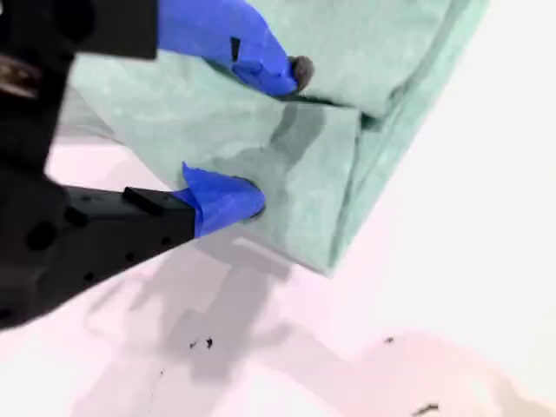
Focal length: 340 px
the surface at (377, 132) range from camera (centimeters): 13.3
